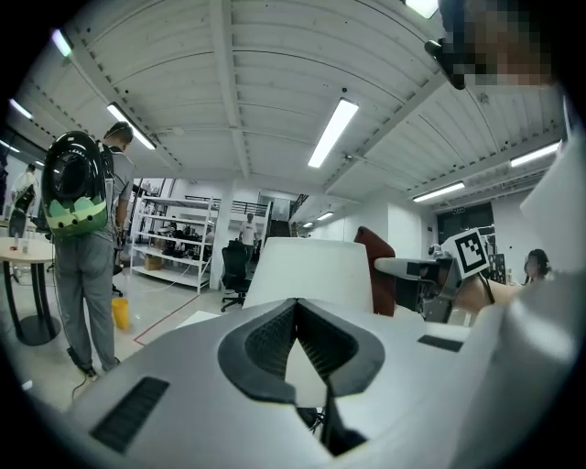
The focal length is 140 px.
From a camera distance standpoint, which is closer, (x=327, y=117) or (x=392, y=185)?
(x=327, y=117)

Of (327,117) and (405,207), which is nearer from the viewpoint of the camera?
(327,117)

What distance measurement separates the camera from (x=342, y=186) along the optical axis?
330.5 centimetres

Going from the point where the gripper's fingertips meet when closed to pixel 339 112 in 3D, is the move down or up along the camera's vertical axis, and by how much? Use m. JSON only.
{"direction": "up", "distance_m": 1.231}

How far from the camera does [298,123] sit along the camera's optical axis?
1.68m

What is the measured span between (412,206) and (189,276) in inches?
226.77

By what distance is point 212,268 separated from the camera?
2.72 metres

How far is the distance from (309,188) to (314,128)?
174.9cm

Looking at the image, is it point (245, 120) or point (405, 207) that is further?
point (405, 207)

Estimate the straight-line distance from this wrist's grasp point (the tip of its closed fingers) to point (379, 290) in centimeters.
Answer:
17.2

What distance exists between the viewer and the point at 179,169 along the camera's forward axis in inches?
108.53

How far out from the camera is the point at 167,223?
301.9 centimetres

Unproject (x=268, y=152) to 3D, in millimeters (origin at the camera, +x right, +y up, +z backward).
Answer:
(-475, 1541, -2410)

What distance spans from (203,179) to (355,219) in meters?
4.26

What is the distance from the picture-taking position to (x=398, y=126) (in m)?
1.20

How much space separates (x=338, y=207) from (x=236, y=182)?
3381mm

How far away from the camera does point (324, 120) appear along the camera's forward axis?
5.153 ft

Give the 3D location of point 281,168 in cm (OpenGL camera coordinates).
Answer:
(-26.9, 145.3, -292.5)

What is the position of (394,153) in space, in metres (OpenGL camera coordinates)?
(1.731, 1.370, -1.877)

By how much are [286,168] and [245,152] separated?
0.93 m

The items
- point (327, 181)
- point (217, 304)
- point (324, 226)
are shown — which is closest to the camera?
point (217, 304)

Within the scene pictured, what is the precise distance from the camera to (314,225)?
221.70 inches

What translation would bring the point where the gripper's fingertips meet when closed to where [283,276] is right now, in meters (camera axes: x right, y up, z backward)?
(-0.019, 0.008, -0.030)

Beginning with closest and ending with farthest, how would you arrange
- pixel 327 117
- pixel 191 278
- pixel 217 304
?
pixel 327 117, pixel 217 304, pixel 191 278

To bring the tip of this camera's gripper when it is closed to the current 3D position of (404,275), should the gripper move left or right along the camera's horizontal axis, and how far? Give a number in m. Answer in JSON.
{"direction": "right", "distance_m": 0.166}

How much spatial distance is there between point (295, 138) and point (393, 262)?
7.636ft

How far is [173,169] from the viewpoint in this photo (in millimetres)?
2618
